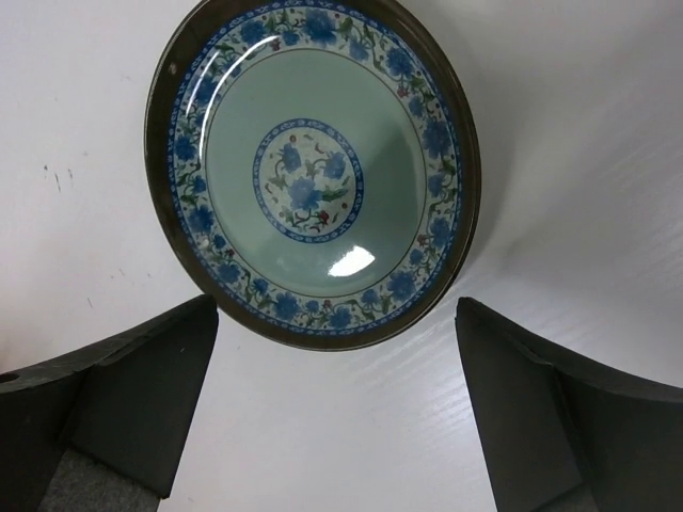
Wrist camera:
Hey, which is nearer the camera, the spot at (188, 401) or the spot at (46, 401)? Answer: The spot at (46, 401)
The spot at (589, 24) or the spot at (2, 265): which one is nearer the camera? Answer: The spot at (589, 24)
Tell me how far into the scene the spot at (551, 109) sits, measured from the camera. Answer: ~0.138 m
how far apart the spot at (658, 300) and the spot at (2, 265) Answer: ~0.395 m
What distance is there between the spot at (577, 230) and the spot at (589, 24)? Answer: ~0.066 m
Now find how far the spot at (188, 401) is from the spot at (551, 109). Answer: ~0.148 m
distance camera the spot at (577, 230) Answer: ~0.147 m
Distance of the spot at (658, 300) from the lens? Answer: ~0.143 m
